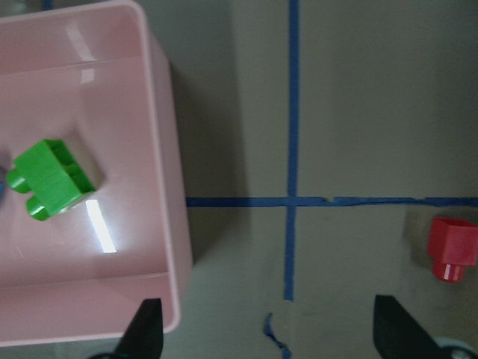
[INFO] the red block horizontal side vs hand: Right
